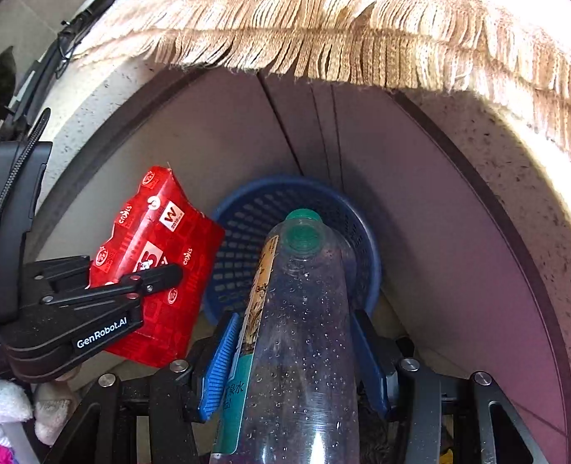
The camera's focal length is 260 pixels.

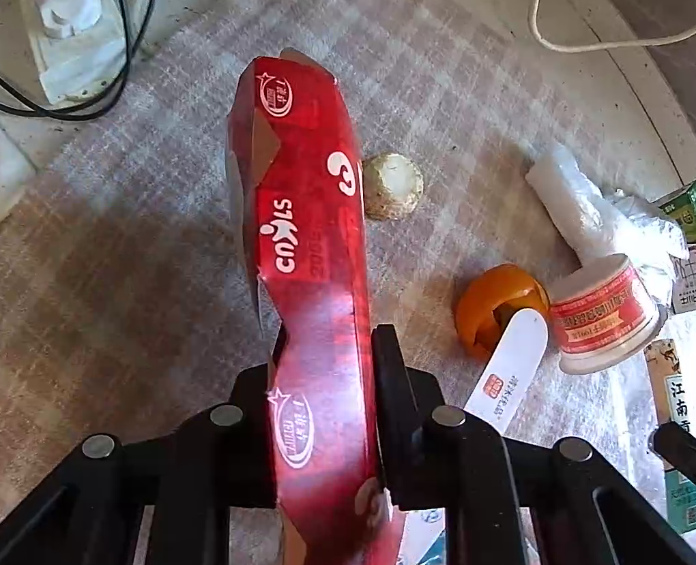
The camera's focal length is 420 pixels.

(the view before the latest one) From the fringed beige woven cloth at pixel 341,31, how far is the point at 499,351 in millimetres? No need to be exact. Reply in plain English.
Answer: Close to 265mm.
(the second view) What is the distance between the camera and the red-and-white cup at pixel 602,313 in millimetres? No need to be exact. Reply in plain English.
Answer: 199mm from the camera.
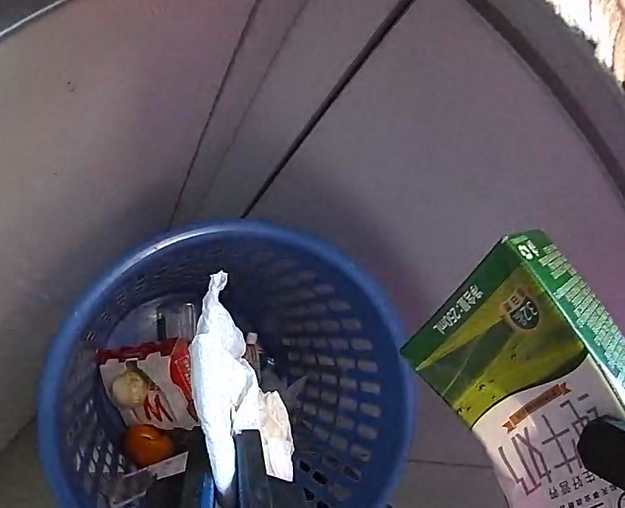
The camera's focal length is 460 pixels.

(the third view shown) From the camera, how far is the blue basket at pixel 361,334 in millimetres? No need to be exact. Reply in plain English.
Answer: Around 340mm.
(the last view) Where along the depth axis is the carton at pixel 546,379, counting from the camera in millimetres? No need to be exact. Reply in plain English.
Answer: It's roughly 128mm from the lens.
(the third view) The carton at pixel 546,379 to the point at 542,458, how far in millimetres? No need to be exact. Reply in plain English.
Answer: Straight line: 31mm.
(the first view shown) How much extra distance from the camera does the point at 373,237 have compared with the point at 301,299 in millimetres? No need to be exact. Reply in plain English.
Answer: Around 180mm deeper.
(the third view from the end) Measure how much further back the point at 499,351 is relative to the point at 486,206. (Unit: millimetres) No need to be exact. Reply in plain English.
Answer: 39mm behind.
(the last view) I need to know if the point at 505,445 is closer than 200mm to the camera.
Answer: Yes
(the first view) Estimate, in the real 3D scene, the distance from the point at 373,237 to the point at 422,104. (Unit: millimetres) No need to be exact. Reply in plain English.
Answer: About 219mm apart.
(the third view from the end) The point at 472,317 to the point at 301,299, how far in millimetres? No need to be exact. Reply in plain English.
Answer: Estimated: 196mm.
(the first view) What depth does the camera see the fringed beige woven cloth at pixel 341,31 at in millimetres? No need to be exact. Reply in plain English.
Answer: Close to 83mm.
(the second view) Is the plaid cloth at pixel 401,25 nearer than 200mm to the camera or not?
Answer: No
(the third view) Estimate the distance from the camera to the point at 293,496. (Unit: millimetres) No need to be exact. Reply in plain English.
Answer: The depth is 85mm.
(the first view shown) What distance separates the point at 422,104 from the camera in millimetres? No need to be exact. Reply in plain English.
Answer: Around 88mm.
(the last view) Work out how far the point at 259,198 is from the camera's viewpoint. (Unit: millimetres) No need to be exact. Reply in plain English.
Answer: Approximately 400mm.
